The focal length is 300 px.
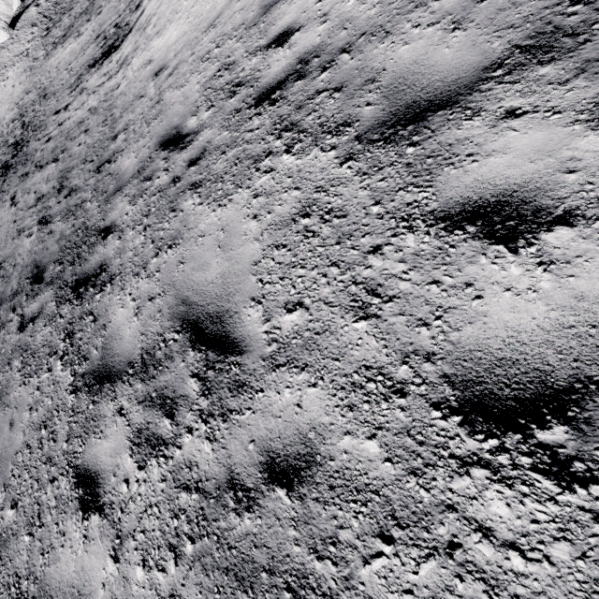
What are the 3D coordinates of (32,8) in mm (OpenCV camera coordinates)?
(-42379, -46090, 47500)

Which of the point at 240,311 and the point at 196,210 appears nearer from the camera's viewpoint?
the point at 240,311

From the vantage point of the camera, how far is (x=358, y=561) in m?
1.56

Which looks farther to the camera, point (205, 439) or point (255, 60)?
point (255, 60)

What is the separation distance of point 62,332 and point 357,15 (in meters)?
5.66

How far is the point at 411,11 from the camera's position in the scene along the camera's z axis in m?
2.76

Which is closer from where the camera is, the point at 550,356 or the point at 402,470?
the point at 550,356

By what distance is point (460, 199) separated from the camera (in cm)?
192

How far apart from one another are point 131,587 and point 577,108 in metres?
4.37

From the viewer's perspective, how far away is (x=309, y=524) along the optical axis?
5.74 feet

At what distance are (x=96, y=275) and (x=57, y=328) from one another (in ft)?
3.30

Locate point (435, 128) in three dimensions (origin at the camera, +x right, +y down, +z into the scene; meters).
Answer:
(1.00, -1.25, 2.19)

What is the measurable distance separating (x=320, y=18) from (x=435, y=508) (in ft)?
16.4

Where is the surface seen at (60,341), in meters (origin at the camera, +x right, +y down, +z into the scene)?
(-3.53, 0.61, 4.42)

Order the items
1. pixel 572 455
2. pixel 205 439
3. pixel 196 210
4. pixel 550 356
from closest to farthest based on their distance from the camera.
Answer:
pixel 572 455, pixel 550 356, pixel 205 439, pixel 196 210

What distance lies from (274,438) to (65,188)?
31.6 ft

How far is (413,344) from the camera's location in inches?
70.1

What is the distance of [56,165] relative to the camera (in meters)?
10.1

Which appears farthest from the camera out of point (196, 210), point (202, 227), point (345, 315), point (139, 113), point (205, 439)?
point (139, 113)

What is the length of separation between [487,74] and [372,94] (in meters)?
0.90

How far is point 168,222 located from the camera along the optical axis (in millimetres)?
3994

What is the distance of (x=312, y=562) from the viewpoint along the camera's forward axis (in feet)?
5.49

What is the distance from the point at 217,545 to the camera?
200 cm
